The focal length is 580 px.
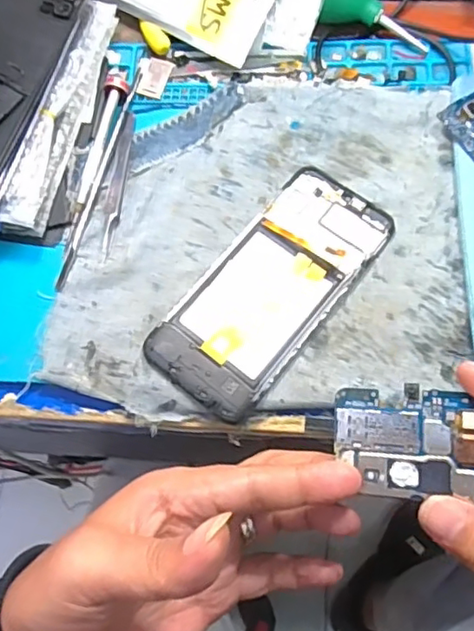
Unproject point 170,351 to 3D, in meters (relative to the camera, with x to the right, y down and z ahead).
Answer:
(-0.038, 0.020, 0.329)

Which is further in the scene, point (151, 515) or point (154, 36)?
point (154, 36)

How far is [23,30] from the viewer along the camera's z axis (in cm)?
36.2

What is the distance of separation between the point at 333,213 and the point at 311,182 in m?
0.025

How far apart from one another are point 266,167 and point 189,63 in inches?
3.95

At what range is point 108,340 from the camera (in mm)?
340

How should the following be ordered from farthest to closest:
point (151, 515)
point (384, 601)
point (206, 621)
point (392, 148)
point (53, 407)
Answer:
1. point (384, 601)
2. point (392, 148)
3. point (53, 407)
4. point (206, 621)
5. point (151, 515)

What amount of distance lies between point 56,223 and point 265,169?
0.139 m

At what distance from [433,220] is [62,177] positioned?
0.779 feet

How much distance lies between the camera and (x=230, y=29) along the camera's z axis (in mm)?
380

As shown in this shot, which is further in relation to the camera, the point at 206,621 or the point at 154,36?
the point at 154,36

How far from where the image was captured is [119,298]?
0.348 m

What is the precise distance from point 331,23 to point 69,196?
21.9cm

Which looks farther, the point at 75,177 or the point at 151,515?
the point at 75,177

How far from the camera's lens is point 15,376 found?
33.7cm

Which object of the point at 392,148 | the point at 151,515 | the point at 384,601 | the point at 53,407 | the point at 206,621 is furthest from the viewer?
the point at 384,601

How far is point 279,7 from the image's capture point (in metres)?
0.367

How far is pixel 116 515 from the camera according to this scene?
0.791ft

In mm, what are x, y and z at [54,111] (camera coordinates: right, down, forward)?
(-117, -130, 360)

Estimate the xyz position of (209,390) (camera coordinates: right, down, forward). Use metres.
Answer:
(-0.015, 0.041, 0.320)

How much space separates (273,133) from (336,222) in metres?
0.080

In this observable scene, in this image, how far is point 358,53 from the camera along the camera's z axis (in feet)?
1.295

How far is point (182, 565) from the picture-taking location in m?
0.199
